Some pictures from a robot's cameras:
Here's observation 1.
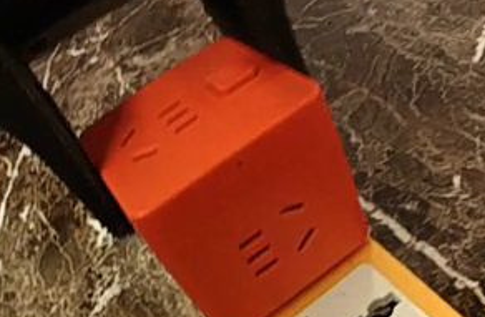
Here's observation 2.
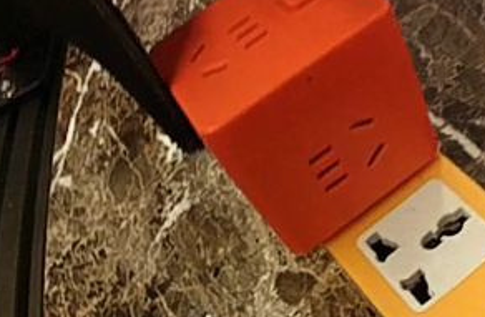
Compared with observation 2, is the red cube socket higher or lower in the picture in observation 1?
Lower.

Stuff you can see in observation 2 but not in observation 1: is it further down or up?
Down.

